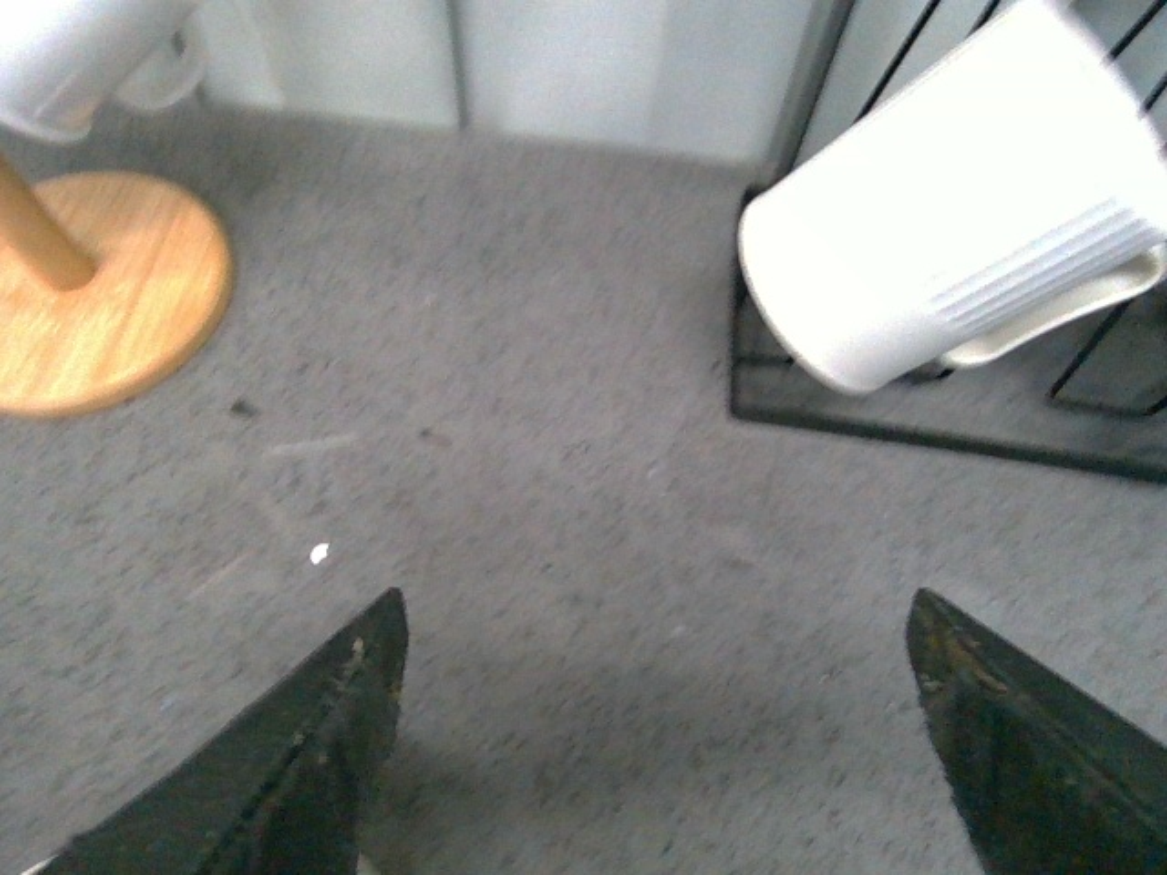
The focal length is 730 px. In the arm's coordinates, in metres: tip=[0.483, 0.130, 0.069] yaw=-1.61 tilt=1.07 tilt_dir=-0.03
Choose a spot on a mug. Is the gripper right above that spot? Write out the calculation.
Mug: at (987, 210)
Where the gripper would land: (607, 769)
Error right in the picture ≈ 0.095 m
Error up in the picture ≈ 0.119 m
Picture right, in the arm's axes = (cos(yaw), sin(yaw)) = (cos(-1.61), sin(-1.61)) = (-0.039, -0.999)
Picture up, in the arm's axes = (-sin(yaw), cos(yaw)) = (0.999, -0.039)
Move = error right · picture right + error up · picture up = 0.095 · (-0.039, -0.999) + 0.119 · (0.999, -0.039) = (0.115, -0.100) m
Goal = tip + move = (0.483, 0.130) + (0.115, -0.100) = (0.598, 0.030) m
Length of the move = √(0.115² + (-0.100)²) = 0.152 m
Lined up (within 0.02 m)? 0.152 ≥ 0.02, so no
